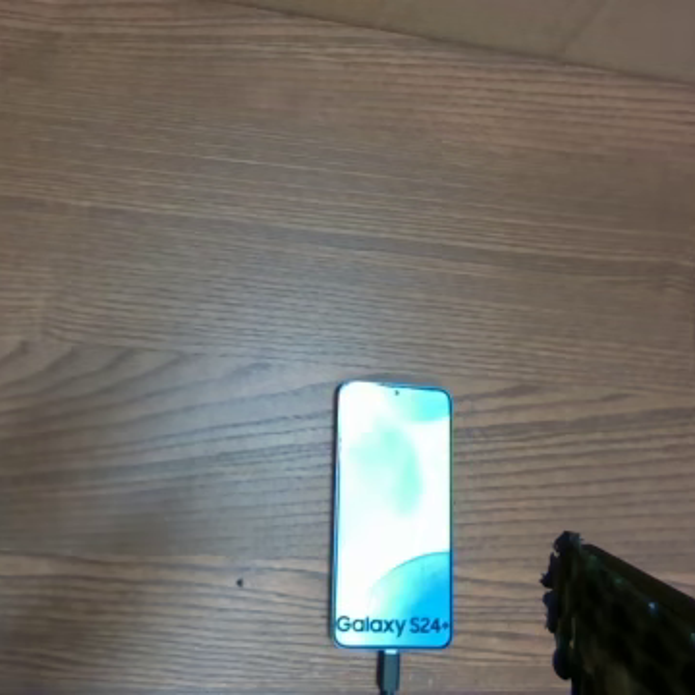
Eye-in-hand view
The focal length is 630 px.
Side to side, the width of the phone at pixel (392, 607) is about 0.073 meters.
Taking its longest dimension, the phone at pixel (392, 607) measures about 0.156 meters.
From the look of it, the phone at pixel (392, 607) is 0.371 meters from the camera.
